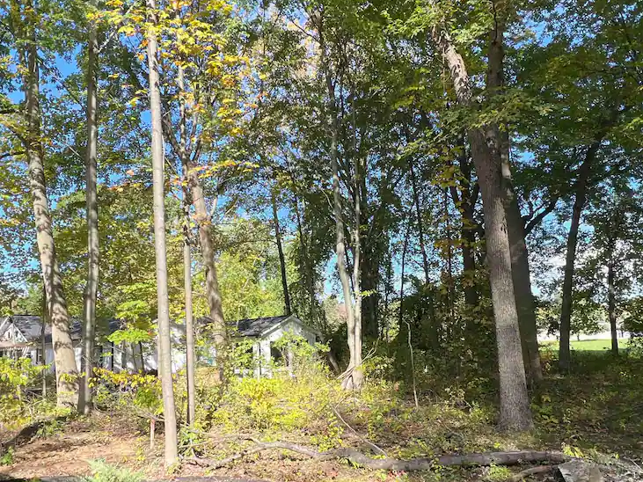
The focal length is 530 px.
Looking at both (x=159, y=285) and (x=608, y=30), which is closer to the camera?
(x=159, y=285)

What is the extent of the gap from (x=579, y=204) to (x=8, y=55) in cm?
1334

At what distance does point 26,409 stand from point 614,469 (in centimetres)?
782

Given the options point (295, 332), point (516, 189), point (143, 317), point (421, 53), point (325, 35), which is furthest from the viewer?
point (295, 332)

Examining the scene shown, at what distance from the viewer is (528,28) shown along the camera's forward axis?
38.6 ft

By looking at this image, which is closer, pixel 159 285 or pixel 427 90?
pixel 159 285

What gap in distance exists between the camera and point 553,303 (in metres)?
17.2

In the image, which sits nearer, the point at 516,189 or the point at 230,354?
the point at 230,354

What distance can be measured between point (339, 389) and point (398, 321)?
4.78 m

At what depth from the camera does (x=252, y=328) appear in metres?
23.2

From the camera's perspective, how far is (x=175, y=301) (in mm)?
16231

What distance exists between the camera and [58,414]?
352 inches

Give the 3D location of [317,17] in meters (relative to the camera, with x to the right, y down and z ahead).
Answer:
(-0.09, -4.95, 12.40)

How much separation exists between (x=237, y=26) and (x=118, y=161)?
489 cm

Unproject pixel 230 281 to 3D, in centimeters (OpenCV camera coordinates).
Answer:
(-466, 213, 2697)

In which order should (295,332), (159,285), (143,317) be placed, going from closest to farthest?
(159,285)
(143,317)
(295,332)

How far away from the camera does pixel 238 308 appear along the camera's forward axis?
91.9ft

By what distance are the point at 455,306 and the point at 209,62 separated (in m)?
7.19

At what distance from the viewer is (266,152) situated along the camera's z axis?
1384cm

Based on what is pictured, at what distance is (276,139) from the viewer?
44.5 ft

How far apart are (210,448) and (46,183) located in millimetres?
8942

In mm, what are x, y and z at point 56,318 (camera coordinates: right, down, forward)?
(-5587, 1679, 11096)

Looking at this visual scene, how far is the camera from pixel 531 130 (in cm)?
1078
